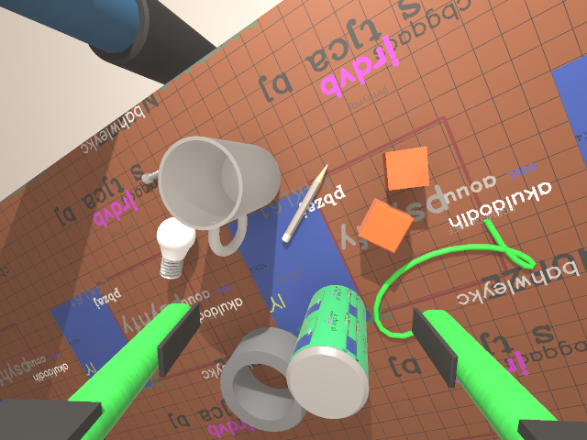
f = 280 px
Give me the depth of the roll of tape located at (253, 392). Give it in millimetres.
363 mm
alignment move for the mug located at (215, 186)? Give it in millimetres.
left by 102 mm, up by 47 mm
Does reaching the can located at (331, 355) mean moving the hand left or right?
right
